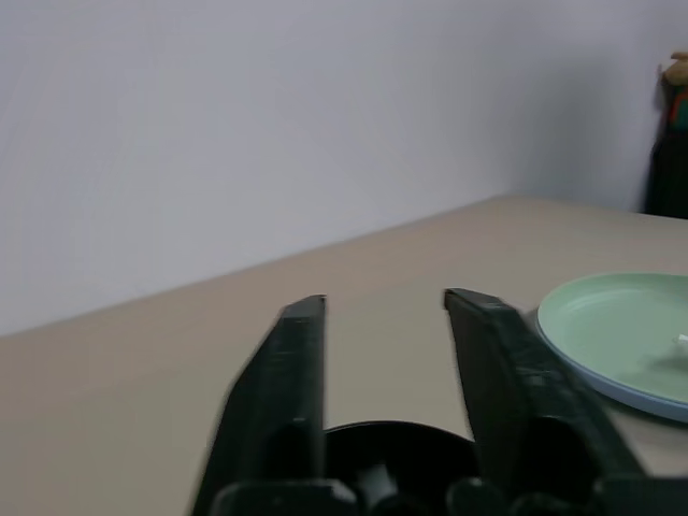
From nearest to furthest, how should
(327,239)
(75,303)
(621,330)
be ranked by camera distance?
1. (621,330)
2. (75,303)
3. (327,239)

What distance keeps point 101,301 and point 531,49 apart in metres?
0.885

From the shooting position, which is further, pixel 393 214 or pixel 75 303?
pixel 393 214

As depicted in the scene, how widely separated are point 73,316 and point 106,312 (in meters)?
0.041

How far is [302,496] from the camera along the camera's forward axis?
0.056m

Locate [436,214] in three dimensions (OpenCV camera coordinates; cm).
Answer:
(17.7, -8.9, 80.5)

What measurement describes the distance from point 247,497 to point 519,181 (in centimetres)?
98.7

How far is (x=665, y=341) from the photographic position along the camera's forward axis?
13.46 inches

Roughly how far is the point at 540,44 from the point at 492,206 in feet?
1.171

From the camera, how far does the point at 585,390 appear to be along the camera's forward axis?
6.9 centimetres

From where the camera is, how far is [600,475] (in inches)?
2.57

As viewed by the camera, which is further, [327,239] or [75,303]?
[327,239]

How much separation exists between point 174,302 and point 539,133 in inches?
32.41

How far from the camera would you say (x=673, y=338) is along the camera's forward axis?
34.3 centimetres

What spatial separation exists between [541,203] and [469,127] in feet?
0.653

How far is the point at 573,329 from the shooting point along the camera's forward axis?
0.369 metres

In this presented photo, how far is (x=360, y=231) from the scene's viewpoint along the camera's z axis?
732 mm

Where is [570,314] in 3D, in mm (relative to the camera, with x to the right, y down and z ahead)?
(211, 49, 393)

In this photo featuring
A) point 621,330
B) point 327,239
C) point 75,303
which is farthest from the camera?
point 327,239

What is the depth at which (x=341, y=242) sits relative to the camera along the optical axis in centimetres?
69.2

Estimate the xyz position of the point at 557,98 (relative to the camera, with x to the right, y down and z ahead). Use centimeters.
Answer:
(47.0, -35.9, 92.4)

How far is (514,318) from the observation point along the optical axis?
79mm
